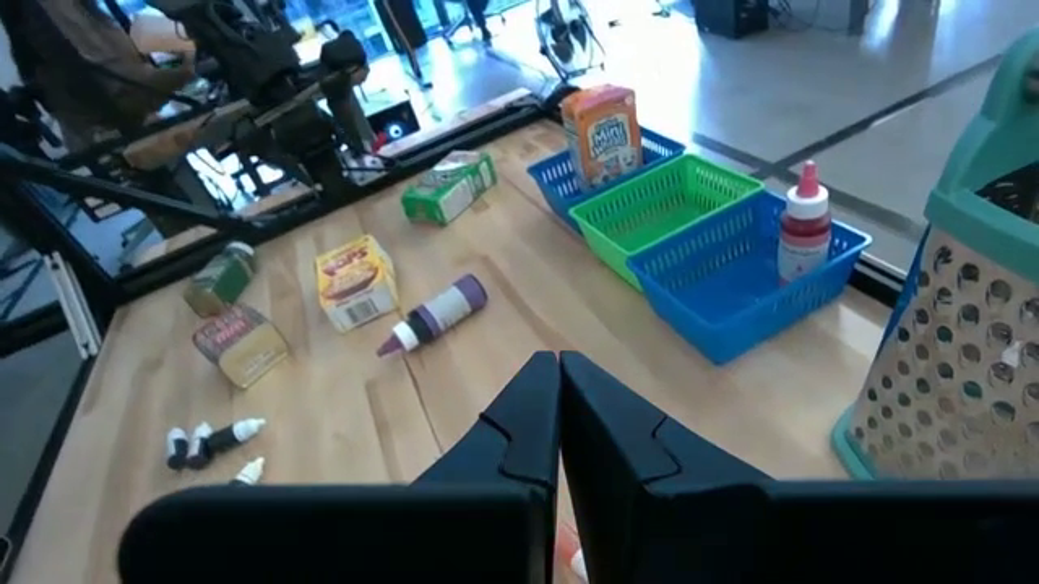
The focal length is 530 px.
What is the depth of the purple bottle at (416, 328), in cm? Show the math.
True size ≈ 12.0 cm
Endpoints: (377, 355), (481, 285)
Size in the image = √((481 - 377)² + (355 - 285)²) = 125 px
Distance = focal length · true size / size in the image = 530 · 12.0 / 125 = 50.9 cm
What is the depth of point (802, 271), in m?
0.410
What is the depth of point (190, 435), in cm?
50.6
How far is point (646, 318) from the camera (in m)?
0.470
